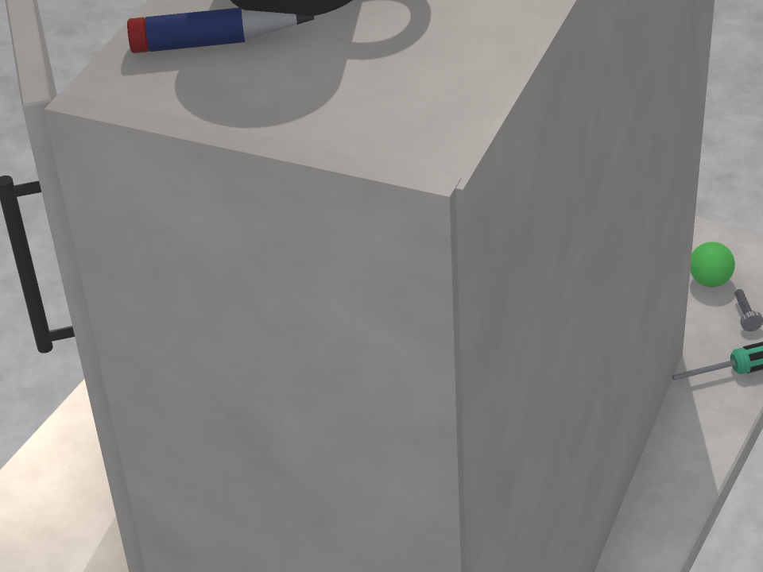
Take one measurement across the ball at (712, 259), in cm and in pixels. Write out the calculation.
Physical size ≈ 3.8 cm
Opposite edges: (710, 286), (714, 242)
Size in pixels = √((714 - 710)² + (286 - 242)²) = 44 px
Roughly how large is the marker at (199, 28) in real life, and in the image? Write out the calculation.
Physical size ≈ 9.1 cm
Opposite edges: (128, 36), (313, 17)
Size in pixels = √((313 - 128)² + (36 - 17)²) = 186 px
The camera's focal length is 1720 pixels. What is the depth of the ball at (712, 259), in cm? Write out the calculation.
Depth = focal length × physical size / size in pixels = 1720 × 3.8 / 44 = 148.5 cm
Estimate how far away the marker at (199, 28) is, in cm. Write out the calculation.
Depth = focal length × physical size / size in pixels = 1720 × 9.1 / 186 = 84.2 cm
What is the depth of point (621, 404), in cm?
124.1
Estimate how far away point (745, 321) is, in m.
1.466
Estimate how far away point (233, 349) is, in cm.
87.5
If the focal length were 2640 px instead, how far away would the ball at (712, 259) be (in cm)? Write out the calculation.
Depth = focal length × physical size / size in pixels = 2640 × 3.8 / 44 = 228.0 cm
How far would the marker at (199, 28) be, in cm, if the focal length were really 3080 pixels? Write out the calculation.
Depth = focal length × physical size / size in pixels = 3080 × 9.1 / 186 = 150.7 cm
